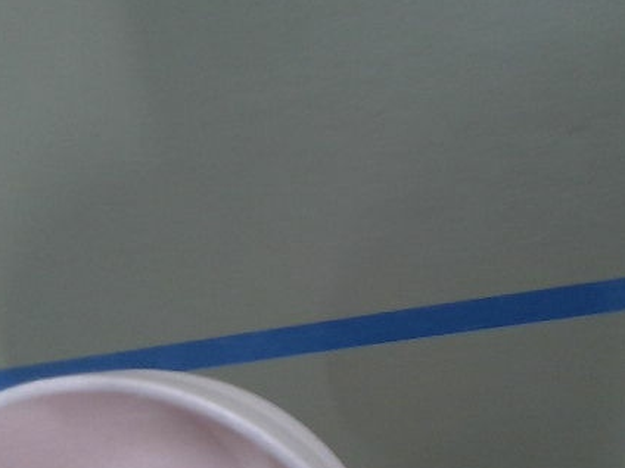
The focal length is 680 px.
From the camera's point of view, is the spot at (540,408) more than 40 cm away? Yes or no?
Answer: No.
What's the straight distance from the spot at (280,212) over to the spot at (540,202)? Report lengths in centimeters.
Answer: 8.2 cm.
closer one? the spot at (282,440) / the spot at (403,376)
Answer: The spot at (282,440).
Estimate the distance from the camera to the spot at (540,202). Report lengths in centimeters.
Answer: 20.5 cm.
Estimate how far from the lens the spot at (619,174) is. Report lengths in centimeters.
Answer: 19.9 cm.
